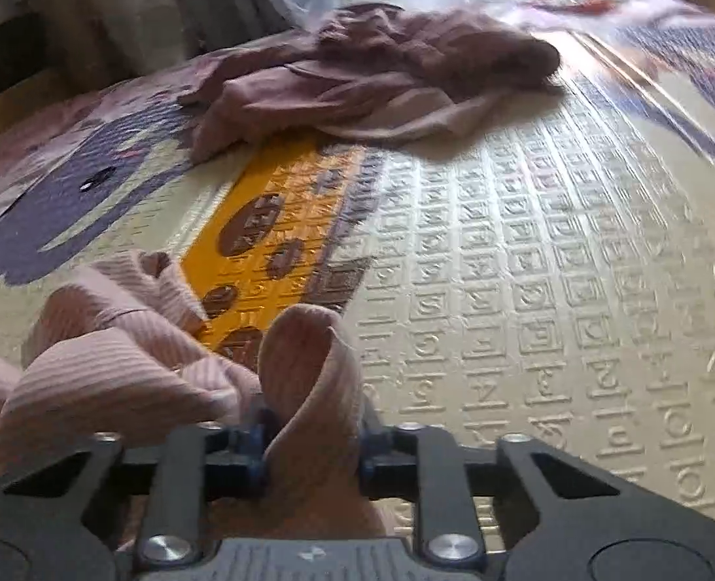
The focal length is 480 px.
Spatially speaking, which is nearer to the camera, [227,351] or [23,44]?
[227,351]

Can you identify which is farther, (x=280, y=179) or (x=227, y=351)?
(x=280, y=179)

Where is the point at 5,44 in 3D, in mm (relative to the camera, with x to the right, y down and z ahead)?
(-1185, -858, 1198)

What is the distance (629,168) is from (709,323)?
0.458 feet

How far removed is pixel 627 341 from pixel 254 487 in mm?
166

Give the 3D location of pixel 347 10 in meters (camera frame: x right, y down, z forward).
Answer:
(-0.006, -0.348, 0.540)

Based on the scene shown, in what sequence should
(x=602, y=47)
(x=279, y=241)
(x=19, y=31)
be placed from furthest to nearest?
(x=19, y=31) > (x=602, y=47) > (x=279, y=241)

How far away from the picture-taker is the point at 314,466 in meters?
0.102

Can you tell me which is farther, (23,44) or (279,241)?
(23,44)

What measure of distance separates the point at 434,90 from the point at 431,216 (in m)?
0.161

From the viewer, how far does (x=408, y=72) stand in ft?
1.412

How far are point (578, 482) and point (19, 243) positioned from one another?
55.3 centimetres

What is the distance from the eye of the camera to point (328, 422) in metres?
0.104

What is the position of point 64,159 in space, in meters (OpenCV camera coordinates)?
(-0.454, -0.208, 0.647)

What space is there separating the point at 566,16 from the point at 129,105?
0.928 metres

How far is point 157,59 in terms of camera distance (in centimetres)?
139.3

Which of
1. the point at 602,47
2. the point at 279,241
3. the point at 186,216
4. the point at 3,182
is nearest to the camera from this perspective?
the point at 279,241

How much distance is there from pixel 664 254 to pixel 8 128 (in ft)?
5.658

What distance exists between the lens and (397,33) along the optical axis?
0.477 meters

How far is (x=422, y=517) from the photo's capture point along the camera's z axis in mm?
64

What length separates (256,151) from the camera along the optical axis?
450 millimetres

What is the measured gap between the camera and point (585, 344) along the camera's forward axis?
0.621ft

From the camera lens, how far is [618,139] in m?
0.308
